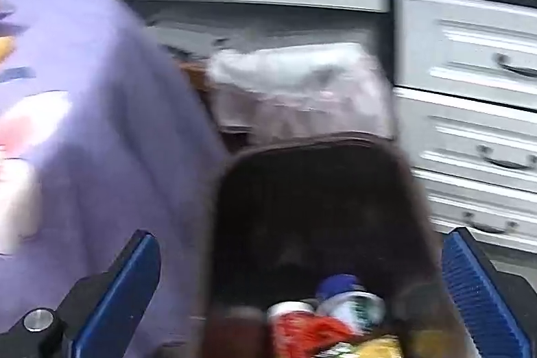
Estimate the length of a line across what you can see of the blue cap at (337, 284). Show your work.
True size ~ 6.1 cm
Edge pixels: (316, 292), (357, 278)
Size in pixels = sqrt((357 - 316)**2 + (292 - 278)**2) = 43 px
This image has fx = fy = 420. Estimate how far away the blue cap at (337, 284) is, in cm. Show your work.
Depth = focal length * true size / size in pixels = 420 * 6.1 / 43 = 59.6 cm
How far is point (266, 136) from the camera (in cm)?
85.9
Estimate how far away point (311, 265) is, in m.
0.560
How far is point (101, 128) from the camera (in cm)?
25.5
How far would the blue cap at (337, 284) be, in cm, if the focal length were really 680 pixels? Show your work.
Depth = focal length * true size / size in pixels = 680 * 6.1 / 43 = 96.5 cm
